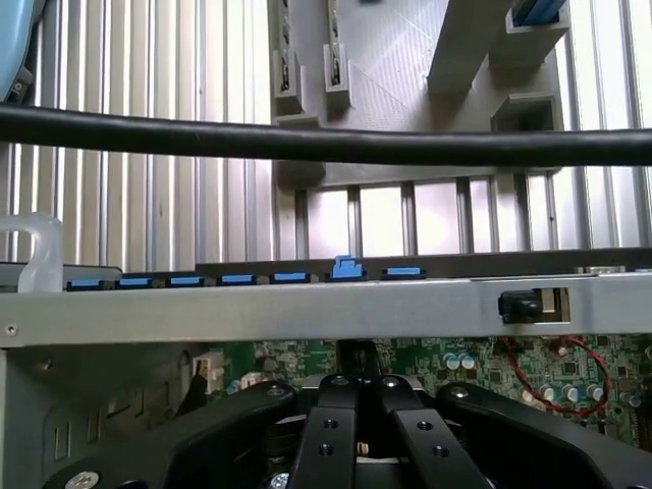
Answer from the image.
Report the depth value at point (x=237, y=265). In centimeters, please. 28.8 cm
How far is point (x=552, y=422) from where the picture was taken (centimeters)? 9.1 cm
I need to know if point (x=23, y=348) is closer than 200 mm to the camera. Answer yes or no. yes
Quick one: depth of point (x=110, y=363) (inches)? 7.5 in
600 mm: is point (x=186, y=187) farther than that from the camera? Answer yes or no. no
